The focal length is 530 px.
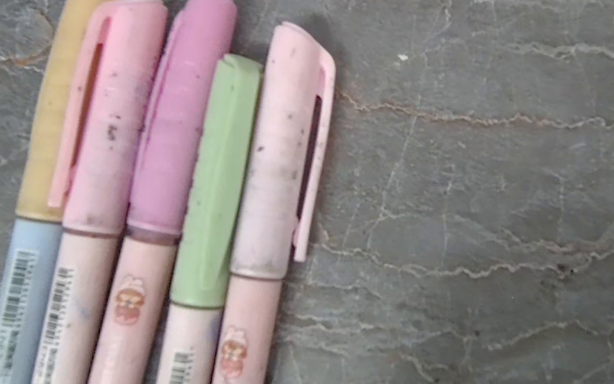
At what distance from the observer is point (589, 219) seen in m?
0.119

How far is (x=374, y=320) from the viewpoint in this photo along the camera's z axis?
0.133 meters

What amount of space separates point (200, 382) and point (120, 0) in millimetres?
91

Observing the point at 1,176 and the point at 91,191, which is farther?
the point at 1,176

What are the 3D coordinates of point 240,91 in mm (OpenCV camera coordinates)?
(-14, -23, 134)

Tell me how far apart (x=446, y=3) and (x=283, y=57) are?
45mm

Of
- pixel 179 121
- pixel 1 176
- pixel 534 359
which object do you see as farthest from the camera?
pixel 1 176

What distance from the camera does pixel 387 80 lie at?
0.454 feet

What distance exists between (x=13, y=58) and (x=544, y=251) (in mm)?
155

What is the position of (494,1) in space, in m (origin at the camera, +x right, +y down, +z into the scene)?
(0.050, -0.047, 0.132)

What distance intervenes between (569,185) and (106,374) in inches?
4.71

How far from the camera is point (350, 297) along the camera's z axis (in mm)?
135

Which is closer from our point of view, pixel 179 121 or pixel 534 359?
pixel 534 359

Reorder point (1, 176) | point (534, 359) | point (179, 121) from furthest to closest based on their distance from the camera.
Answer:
point (1, 176) > point (179, 121) > point (534, 359)

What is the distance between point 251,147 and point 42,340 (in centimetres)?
6.7

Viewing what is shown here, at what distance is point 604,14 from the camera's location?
123mm

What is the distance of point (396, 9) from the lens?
0.459 feet

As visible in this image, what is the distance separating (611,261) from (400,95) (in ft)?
0.214

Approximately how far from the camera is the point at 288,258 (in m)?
0.137

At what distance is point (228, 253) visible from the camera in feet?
0.444

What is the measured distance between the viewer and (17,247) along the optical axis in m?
0.150

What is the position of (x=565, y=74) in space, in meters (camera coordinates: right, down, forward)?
(0.066, -0.028, 0.124)

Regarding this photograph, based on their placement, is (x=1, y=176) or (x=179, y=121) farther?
(x=1, y=176)
